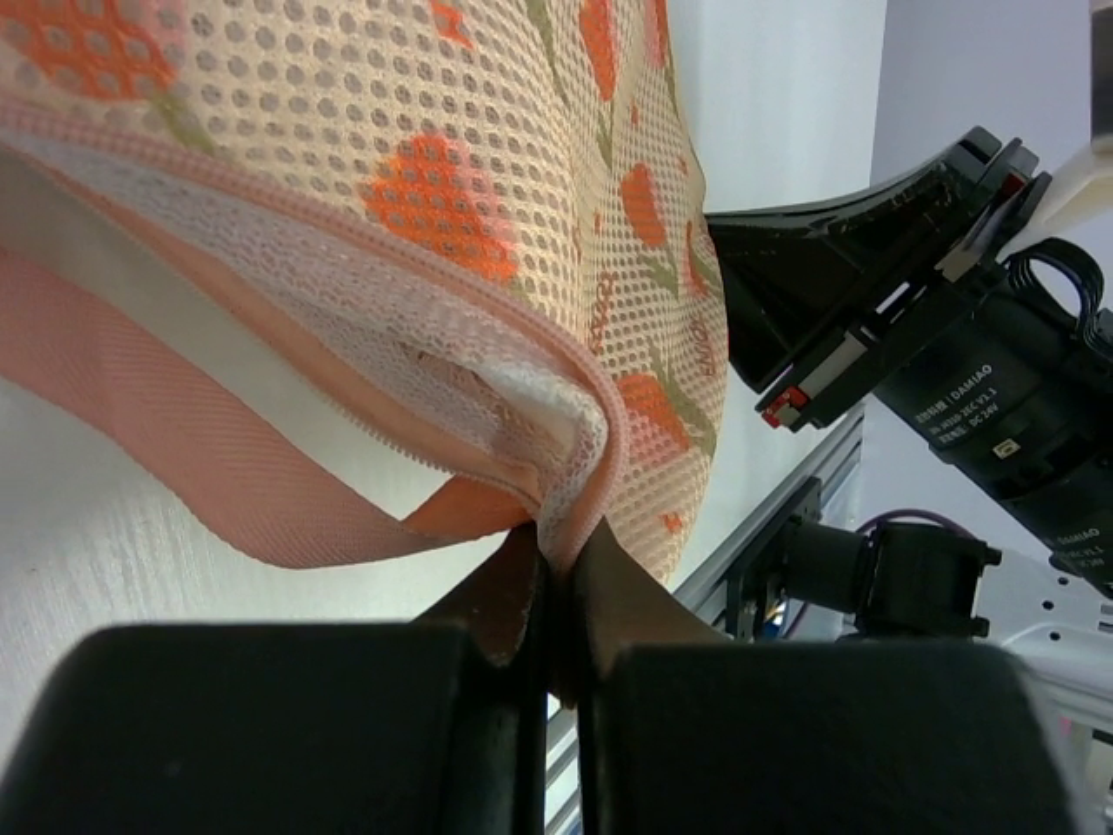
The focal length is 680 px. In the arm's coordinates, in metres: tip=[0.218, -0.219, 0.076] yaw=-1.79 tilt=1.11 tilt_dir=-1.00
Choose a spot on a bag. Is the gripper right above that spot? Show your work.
Bag: pixel (522, 157)
Where the gripper would land: (348, 459)
Gap right in the image ≈ -0.029 m (as if seen from straight overhead; perspective puts the point's pixel right of the landing spot)
Gap up in the image ≈ 0.067 m
Image right, in the arm's axes = (cos(yaw), sin(yaw)) = (cos(-1.79), sin(-1.79)) = (-0.217, -0.976)
Image up, in the arm's axes = (-sin(yaw), cos(yaw)) = (0.976, -0.217)
Move = gap right * image right + gap up * image up = -0.029 * (-0.217, -0.976) + 0.067 * (0.976, -0.217) = (0.072, 0.014) m
Target = tip + move = (0.218, -0.219) + (0.072, 0.014) = (0.290, -0.205) m
Distance to move = sqrt(0.072^2 + 0.014^2) = 0.073 m
Lined up (within 0.02 m)? 0.073 >= 0.02, so no
